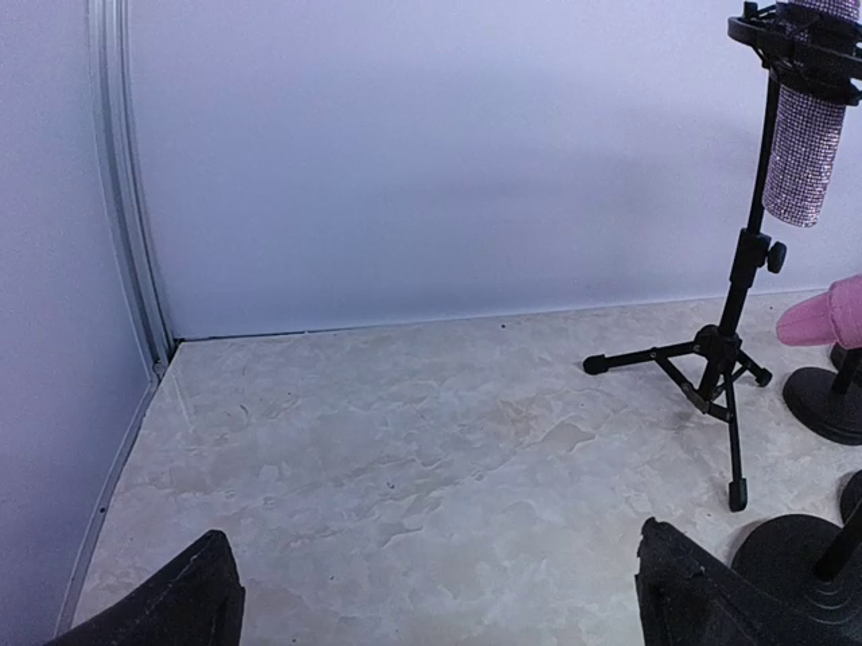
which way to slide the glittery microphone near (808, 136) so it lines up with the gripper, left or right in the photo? Left.
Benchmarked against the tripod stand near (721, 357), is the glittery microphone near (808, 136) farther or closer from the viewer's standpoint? Closer.
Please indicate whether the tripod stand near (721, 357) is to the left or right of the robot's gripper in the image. Right.
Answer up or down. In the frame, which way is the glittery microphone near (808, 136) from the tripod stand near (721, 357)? Up.
